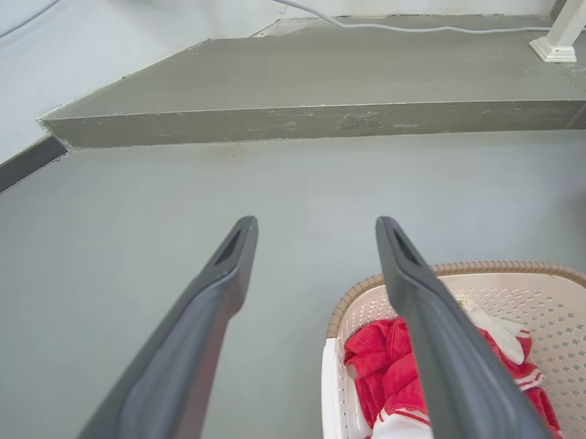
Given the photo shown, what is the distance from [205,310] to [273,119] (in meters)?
0.515

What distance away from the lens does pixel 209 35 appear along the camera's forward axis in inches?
25.89

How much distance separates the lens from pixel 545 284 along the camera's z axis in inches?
11.72

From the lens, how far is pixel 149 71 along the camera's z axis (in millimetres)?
605

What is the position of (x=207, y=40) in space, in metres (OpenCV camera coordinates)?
(-0.194, -0.405, 0.660)

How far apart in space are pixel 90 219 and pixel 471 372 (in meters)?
0.601

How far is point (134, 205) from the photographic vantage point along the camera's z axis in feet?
1.731

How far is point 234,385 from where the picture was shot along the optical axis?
38.1 centimetres

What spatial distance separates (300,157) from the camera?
560 millimetres

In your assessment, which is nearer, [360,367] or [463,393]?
[463,393]

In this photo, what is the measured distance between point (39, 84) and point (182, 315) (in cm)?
64.6

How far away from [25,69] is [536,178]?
0.890 meters

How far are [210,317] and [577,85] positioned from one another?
0.777 metres

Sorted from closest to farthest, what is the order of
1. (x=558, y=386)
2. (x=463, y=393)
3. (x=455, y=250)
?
(x=463, y=393) → (x=558, y=386) → (x=455, y=250)

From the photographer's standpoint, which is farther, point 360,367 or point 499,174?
point 499,174

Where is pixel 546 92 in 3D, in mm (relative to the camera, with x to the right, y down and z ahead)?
(470, -236, 511)

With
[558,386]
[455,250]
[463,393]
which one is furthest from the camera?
[455,250]

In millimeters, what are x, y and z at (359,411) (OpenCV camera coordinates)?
(76, 222, 343)

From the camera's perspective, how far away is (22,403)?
1.256ft

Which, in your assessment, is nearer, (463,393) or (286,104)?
(463,393)

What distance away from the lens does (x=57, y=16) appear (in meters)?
0.457

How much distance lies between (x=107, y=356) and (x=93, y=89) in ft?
1.589

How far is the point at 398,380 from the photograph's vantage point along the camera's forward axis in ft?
1.064
